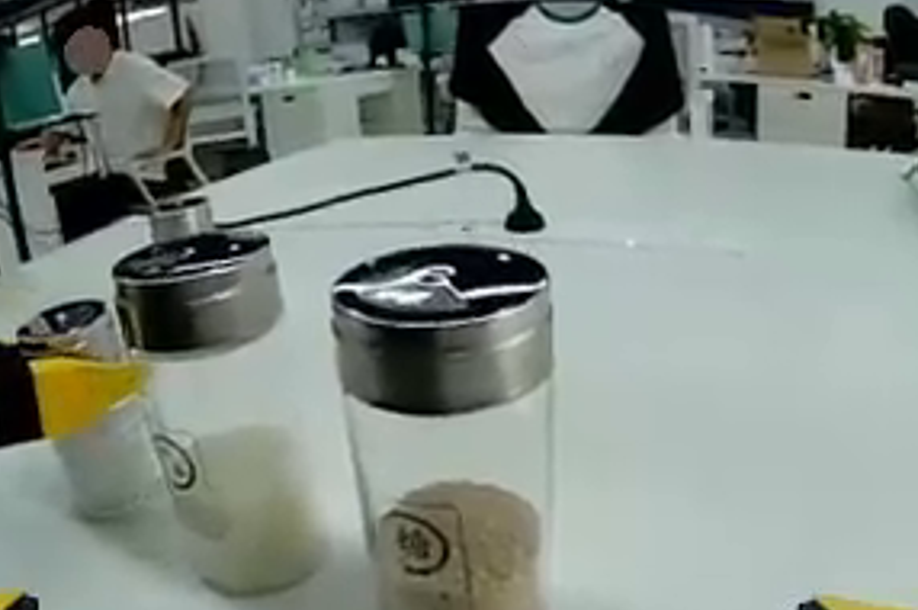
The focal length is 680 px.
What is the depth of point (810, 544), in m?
0.21
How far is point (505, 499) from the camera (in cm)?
16.1
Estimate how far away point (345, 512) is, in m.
0.27
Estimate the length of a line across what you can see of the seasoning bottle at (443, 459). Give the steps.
Real size ≈ 4.9 cm
Endpoints: (354, 459), (550, 459)
Apparent size = 550 - 354 = 196 px
